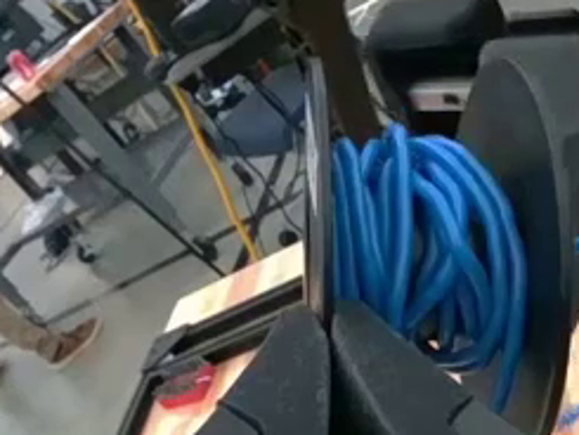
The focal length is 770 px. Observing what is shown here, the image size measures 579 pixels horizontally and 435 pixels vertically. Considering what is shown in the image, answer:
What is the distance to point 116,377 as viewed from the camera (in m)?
2.88

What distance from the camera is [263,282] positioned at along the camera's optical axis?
3.198ft

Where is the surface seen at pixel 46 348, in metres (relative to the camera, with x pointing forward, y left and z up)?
(3.321, 1.068, -0.574)

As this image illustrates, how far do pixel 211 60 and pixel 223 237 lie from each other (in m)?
1.96

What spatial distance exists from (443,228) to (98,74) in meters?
3.58

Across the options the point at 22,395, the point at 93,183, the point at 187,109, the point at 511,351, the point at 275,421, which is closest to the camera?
the point at 275,421

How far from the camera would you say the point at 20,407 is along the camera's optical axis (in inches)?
128.35

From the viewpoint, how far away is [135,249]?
12.446 ft

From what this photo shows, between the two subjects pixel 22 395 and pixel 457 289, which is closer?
pixel 457 289

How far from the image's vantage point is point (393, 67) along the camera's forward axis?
24.0 cm

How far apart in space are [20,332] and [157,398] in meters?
2.62

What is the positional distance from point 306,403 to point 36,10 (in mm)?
4044

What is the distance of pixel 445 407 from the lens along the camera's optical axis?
7.1 centimetres

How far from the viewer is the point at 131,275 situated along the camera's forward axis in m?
3.58

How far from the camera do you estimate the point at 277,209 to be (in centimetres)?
262.6

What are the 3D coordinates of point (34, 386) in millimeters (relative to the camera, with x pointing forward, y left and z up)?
(3335, 1125, -743)

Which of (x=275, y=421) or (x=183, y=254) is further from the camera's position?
(x=183, y=254)

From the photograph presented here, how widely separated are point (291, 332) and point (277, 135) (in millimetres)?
1976

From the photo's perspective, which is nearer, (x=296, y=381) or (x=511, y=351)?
(x=296, y=381)

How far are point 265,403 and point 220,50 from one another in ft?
3.53

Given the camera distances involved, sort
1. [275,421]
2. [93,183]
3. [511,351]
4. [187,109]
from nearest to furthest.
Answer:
1. [275,421]
2. [511,351]
3. [187,109]
4. [93,183]

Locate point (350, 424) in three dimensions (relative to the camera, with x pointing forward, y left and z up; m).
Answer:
(0.082, -0.006, -0.022)

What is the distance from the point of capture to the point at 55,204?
379.0cm
